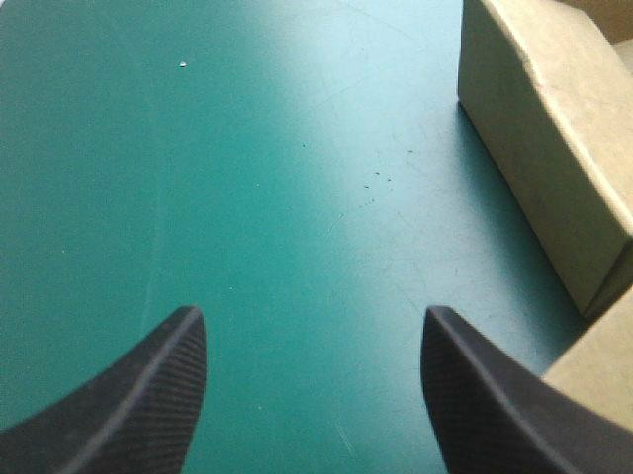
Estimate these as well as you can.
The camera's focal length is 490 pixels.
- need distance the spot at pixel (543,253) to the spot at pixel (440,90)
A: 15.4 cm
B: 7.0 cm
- A
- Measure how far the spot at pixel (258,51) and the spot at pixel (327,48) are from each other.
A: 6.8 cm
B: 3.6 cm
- A
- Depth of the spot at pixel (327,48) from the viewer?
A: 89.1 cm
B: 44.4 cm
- B
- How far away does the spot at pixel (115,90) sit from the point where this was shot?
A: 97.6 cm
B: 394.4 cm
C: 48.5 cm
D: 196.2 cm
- C
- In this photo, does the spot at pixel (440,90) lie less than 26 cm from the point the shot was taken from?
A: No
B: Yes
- A
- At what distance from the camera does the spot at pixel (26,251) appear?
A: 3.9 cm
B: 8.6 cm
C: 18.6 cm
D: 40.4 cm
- D
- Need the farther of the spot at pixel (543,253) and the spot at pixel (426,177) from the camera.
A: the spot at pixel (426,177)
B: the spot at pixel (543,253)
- A
